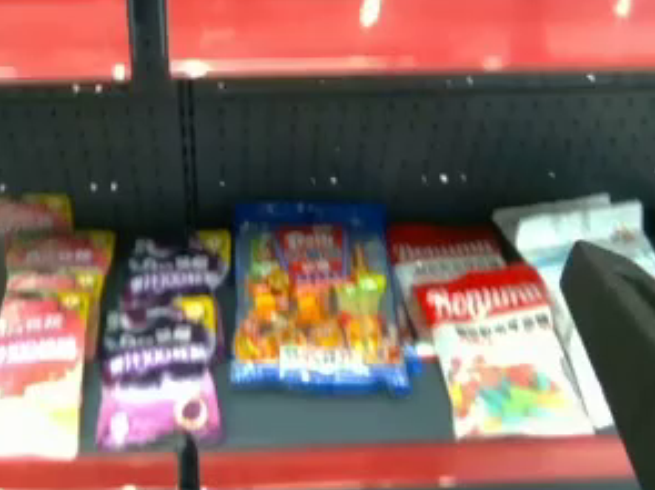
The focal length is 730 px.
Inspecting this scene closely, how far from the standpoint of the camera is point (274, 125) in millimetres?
747

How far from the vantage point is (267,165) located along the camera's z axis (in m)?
0.775

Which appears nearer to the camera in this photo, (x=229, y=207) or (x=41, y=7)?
(x=41, y=7)

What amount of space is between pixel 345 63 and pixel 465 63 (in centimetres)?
5.8

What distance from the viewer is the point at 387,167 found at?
80.2cm

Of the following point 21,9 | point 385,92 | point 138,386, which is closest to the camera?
point 21,9

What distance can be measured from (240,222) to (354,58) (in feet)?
1.416

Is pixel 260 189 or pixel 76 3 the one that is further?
pixel 260 189

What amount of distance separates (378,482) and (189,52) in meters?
0.436

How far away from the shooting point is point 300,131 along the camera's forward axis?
2.478 ft

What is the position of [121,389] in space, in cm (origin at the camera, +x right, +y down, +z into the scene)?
(-18.6, 13.0, 63.1)

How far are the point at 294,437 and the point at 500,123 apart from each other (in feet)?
1.282

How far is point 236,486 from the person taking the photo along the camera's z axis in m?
0.620

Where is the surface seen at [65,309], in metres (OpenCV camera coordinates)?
(-0.248, 0.061, 0.661)

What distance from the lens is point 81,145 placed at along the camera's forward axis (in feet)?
2.392

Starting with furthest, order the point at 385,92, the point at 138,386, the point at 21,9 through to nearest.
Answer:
the point at 385,92
the point at 138,386
the point at 21,9

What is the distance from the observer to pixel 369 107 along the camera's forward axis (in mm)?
751

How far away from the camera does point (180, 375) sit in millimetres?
644

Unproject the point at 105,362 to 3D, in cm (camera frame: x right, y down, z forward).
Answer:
(-20.6, 11.0, 65.2)

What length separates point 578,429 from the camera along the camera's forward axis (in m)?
0.669

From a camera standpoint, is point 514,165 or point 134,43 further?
point 514,165

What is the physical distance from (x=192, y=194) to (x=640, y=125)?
476 millimetres

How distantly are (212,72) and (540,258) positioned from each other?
495 mm
